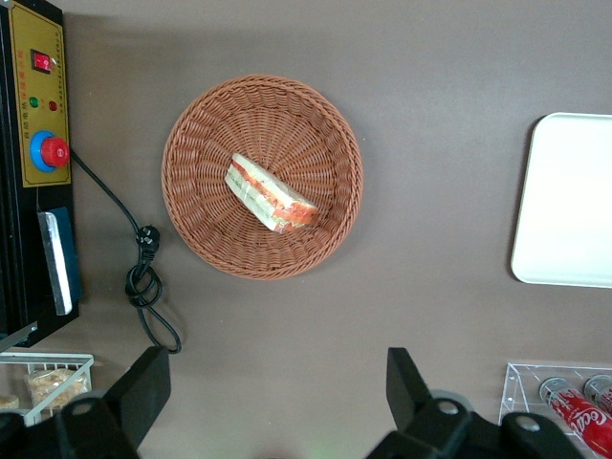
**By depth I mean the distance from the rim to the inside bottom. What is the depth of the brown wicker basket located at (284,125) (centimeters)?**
4 centimeters

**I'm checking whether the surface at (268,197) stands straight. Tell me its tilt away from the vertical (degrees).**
50°

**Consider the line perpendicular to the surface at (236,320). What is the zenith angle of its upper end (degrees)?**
0°

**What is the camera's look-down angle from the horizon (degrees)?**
79°

